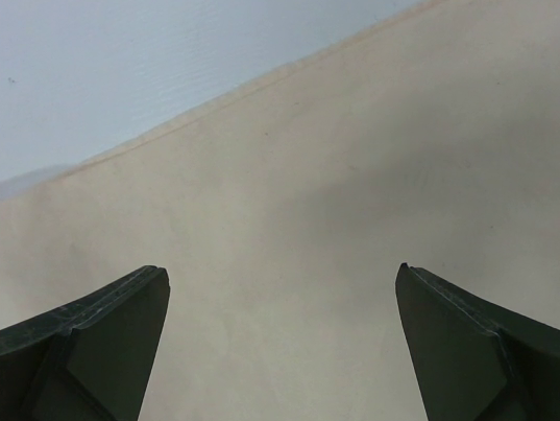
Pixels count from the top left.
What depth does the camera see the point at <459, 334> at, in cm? 9.5 cm
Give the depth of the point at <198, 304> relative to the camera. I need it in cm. 27.4 cm
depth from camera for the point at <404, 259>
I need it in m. 0.254 m
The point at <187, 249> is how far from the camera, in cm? 27.1 cm
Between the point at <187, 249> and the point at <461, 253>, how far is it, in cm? 17.4 cm
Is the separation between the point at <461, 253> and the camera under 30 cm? yes
